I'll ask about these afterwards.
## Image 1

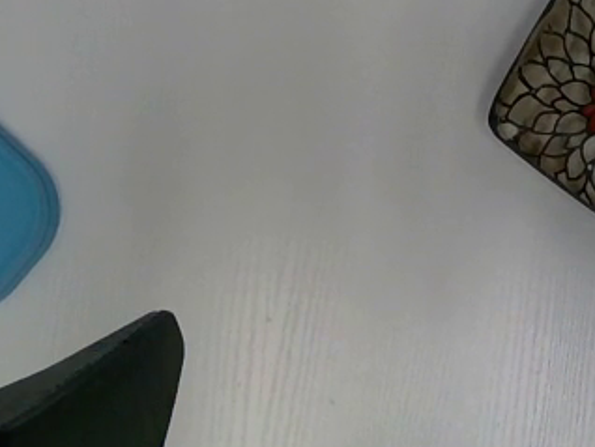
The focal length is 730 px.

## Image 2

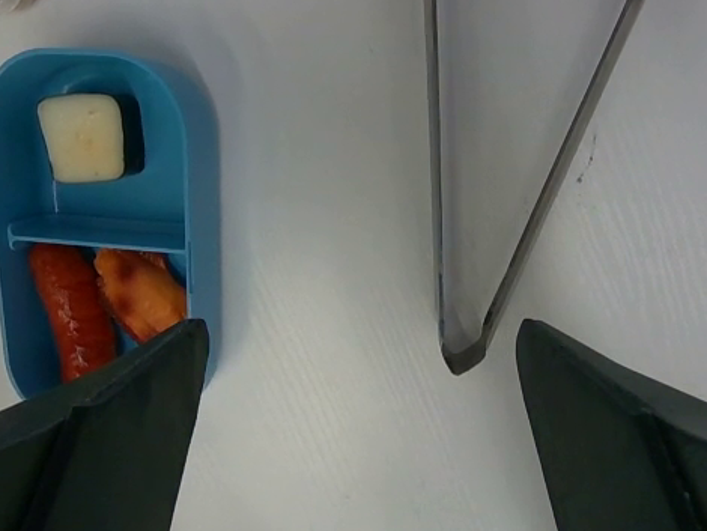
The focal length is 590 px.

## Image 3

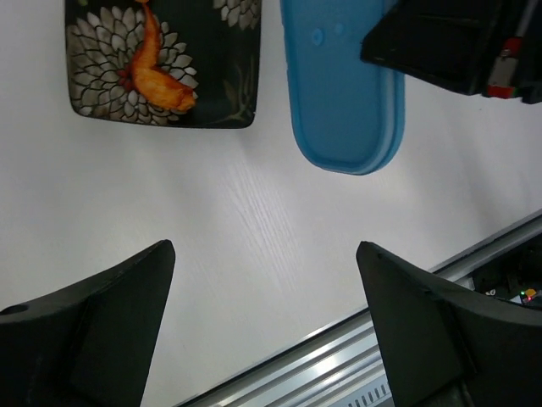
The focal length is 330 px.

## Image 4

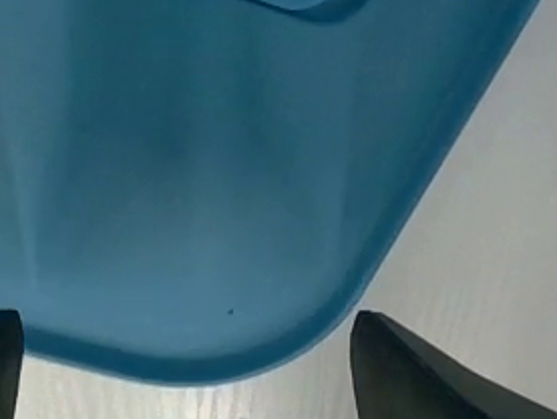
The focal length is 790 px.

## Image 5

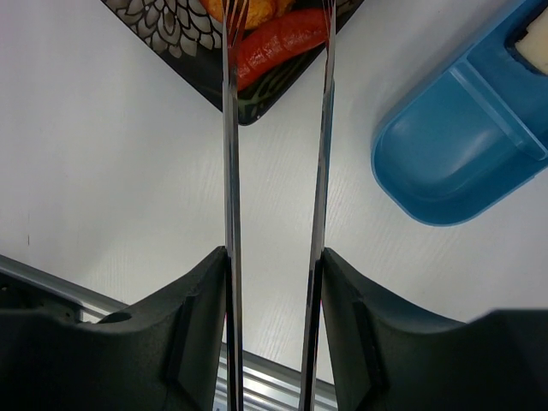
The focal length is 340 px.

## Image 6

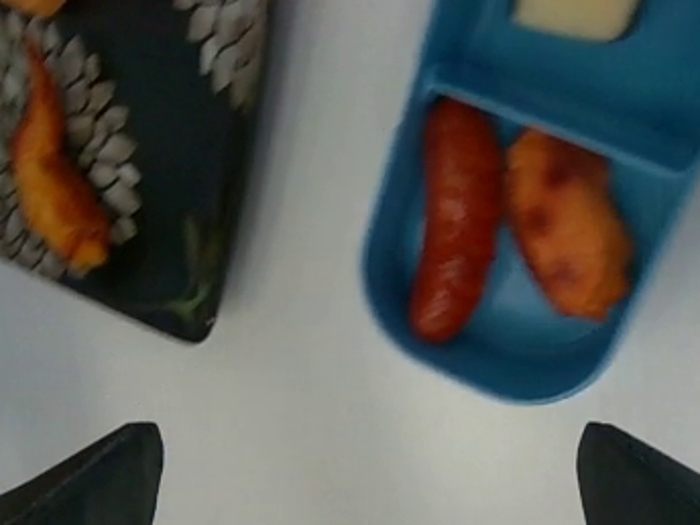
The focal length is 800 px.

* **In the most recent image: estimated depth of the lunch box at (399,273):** 13 inches
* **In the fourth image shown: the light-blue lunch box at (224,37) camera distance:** 5 inches
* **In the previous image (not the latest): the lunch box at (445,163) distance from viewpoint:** 11 inches
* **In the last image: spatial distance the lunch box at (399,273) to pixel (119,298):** 6 inches
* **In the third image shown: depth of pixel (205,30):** 14 inches
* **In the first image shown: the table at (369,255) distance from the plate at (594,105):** 6 inches
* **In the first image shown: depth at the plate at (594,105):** 14 inches
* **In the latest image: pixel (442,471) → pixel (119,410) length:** 8 inches
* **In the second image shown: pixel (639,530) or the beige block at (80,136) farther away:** The beige block at (80,136)
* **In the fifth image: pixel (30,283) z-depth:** 17 inches
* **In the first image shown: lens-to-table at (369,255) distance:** 16 inches
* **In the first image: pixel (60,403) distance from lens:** 4 inches
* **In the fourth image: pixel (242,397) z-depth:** 10 inches
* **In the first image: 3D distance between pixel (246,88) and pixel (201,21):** 2 inches
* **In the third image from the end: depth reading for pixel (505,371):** 10 inches
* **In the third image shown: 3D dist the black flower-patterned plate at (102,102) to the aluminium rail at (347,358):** 18 inches
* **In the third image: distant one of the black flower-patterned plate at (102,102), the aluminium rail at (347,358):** The aluminium rail
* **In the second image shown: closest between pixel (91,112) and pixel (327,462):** Pixel (91,112)
